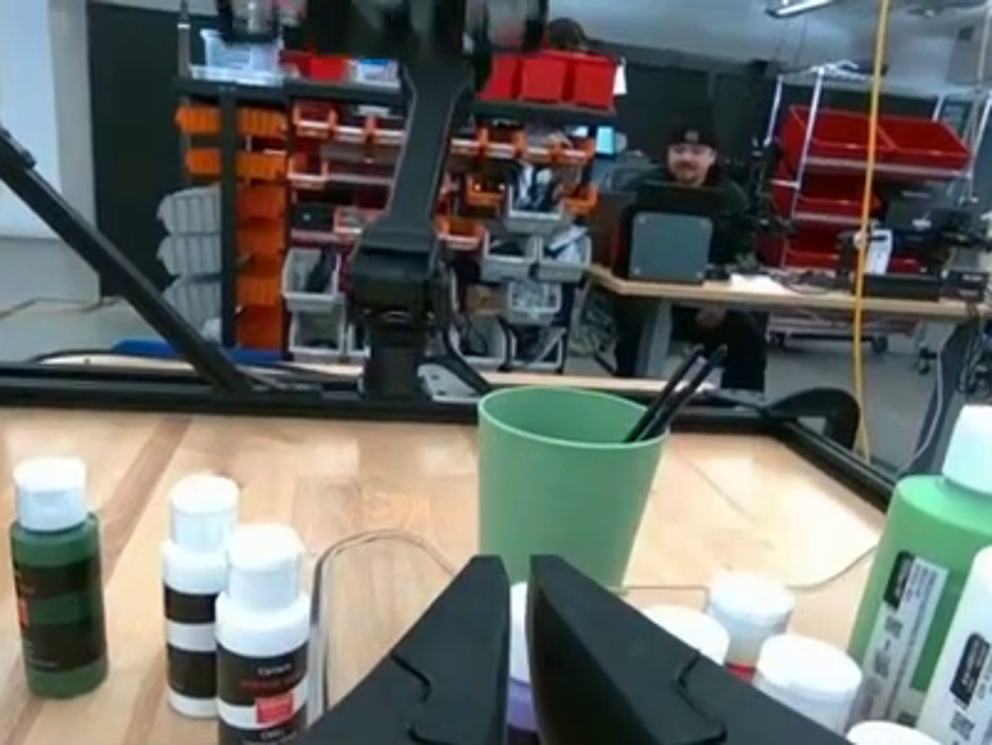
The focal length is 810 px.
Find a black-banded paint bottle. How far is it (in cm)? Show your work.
Position in the image: (263, 607)
Endpoints: (216, 637), (307, 637)
Apparent size = 307 - 216 = 91 px
Physical size ≈ 3.2 cm
Distance from the camera = focal length · physical size / apparent size = 810 · 3.2 / 91 = 28.5 cm
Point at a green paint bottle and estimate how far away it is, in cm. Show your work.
Position in the image: (53, 528)
Endpoints: (49, 458), (65, 697)
Apparent size = √((65 - 49)² + (697 - 458)²) = 240 px
Physical size ≈ 10.3 cm
Distance from the camera = focal length · physical size / apparent size = 810 · 10.3 / 240 = 34.8 cm
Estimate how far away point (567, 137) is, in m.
2.128
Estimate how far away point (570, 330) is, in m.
2.278
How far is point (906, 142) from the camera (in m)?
3.575
